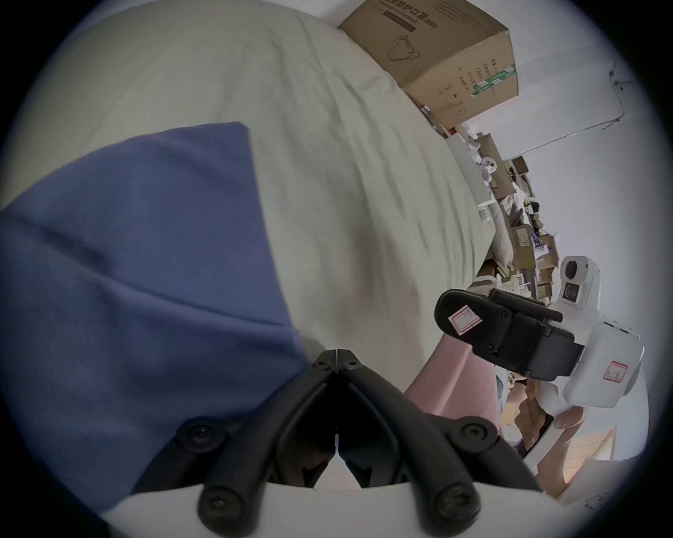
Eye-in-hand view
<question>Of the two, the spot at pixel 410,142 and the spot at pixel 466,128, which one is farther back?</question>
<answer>The spot at pixel 466,128 sits farther back.</answer>
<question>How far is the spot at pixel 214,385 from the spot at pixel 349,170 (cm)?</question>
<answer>Straight line: 18 centimeters.</answer>
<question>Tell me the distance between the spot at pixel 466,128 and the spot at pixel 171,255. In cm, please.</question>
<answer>I get 166 centimeters.</answer>
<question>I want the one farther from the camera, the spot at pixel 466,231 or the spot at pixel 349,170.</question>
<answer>That would be the spot at pixel 466,231.</answer>
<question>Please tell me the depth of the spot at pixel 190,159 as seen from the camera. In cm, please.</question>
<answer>Roughly 8 centimeters from the viewpoint.</answer>
